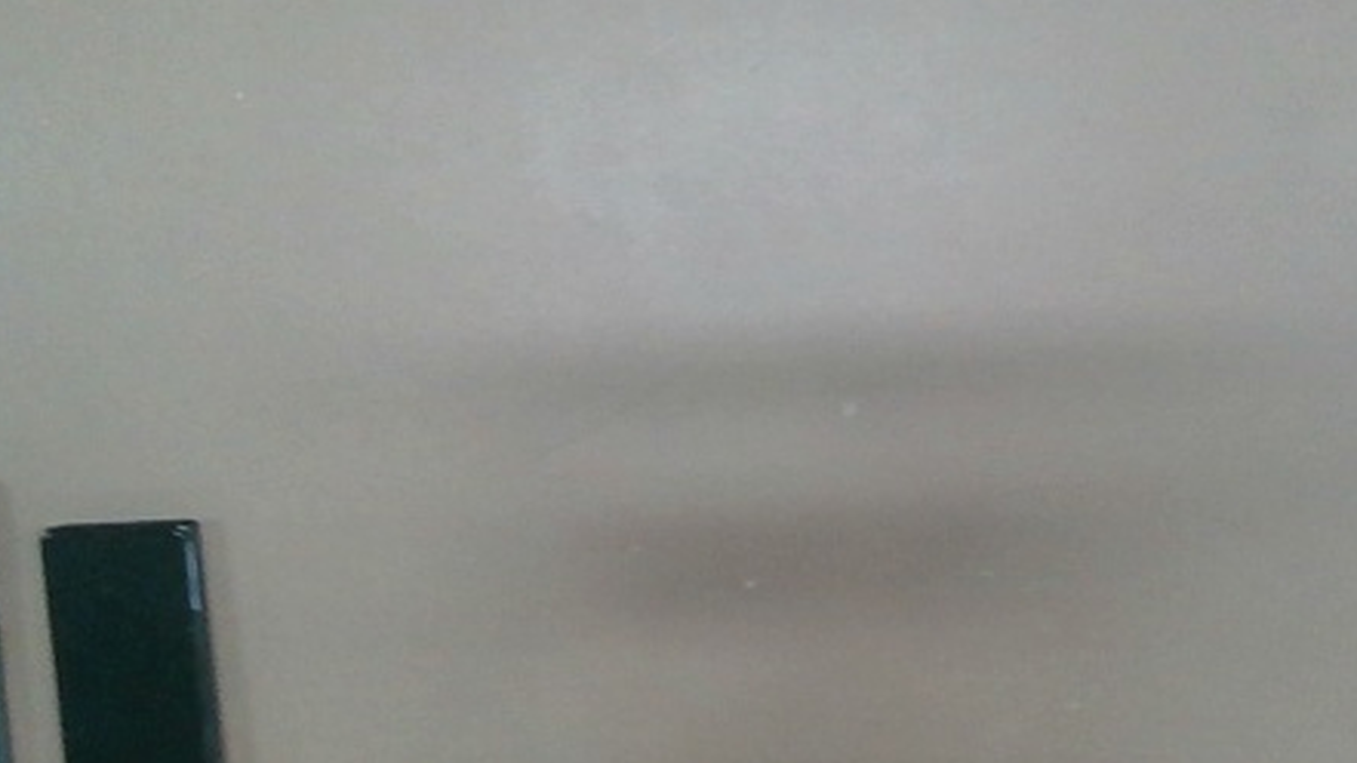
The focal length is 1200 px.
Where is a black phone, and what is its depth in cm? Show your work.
Position in the image: (121, 579)
Edge pixels: (60, 691), (213, 674)
Size in the image = √((213 − 60)² + (691 − 674)²) = 154 px
True size ≈ 7.4 cm
Distance from the camera = focal length × true size / size in the image = 1200 × 7.4 / 154 = 57.7 cm
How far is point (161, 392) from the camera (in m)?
0.548
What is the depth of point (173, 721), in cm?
56.1
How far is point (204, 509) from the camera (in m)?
0.554
